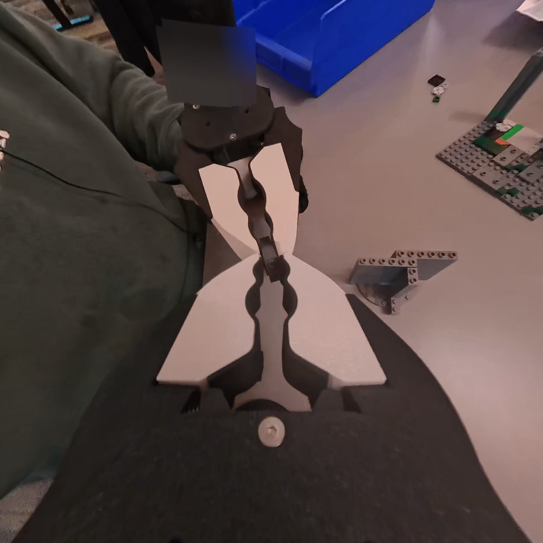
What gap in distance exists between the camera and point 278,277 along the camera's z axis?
0.15 metres

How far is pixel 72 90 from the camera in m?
0.27

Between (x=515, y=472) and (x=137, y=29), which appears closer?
(x=515, y=472)

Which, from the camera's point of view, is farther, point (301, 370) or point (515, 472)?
point (515, 472)

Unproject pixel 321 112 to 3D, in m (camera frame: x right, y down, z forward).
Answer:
(0.078, -0.249, 0.358)

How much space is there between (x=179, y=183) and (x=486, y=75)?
51.3cm

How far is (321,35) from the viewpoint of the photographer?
287 mm

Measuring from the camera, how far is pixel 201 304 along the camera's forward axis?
9.0 cm

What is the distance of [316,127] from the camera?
1.148ft

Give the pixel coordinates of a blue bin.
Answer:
[308, 43]

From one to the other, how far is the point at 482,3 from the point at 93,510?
0.70 m

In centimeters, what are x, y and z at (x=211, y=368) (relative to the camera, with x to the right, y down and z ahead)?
(-1.8, 2.8, 6.7)

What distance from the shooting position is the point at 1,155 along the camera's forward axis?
0.17 meters

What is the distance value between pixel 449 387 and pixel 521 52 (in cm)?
48.0

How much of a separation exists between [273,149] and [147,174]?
0.36 m

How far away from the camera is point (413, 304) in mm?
244

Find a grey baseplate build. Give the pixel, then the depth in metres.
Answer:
(484, 164), 0.278 metres

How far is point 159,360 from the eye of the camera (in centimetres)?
6.9

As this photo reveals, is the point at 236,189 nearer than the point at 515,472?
Yes
